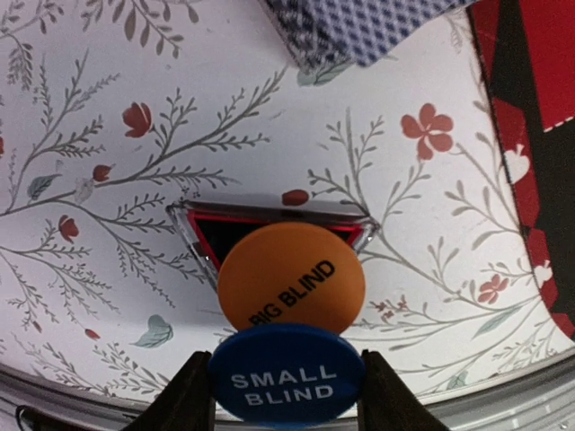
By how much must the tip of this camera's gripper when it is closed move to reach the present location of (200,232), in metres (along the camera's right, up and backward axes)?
(-0.028, 0.045, -0.004)

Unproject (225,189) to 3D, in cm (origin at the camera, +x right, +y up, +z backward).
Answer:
(-2.0, 0.7, -10.0)

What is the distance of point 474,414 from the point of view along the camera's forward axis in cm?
14.6

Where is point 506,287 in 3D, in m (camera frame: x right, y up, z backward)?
(0.100, -0.034, -0.111)

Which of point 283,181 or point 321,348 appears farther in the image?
point 283,181

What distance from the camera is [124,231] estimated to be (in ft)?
0.346

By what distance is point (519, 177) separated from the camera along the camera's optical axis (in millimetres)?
93

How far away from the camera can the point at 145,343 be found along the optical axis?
12.3 cm

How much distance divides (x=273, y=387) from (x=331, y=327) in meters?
0.029

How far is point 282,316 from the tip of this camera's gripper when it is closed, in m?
0.018

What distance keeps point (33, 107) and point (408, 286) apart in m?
0.167

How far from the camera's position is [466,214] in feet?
0.330

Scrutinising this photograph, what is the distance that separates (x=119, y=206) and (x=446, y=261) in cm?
12.5

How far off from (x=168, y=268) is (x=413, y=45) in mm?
117

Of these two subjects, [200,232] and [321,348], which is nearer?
[321,348]

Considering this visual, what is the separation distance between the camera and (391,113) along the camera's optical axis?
0.298 ft

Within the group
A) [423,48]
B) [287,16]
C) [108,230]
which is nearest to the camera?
[287,16]

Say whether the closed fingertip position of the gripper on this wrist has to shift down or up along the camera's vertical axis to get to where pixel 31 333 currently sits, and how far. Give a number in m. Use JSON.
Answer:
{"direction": "down", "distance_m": 0.021}

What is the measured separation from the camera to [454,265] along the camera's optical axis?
4.22 inches

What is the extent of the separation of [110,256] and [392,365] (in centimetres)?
13.3

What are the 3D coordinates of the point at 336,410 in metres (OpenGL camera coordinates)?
(0.017, -0.064, -0.084)

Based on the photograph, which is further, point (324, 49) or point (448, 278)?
point (448, 278)

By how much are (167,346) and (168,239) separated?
5.5 centimetres

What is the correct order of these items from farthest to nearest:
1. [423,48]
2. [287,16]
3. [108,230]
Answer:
[108,230] → [423,48] → [287,16]

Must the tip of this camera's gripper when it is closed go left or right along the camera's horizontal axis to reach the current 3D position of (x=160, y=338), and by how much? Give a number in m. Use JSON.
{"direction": "left", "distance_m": 0.056}

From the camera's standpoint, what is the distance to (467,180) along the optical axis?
9.7cm

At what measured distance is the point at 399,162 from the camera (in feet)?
0.314
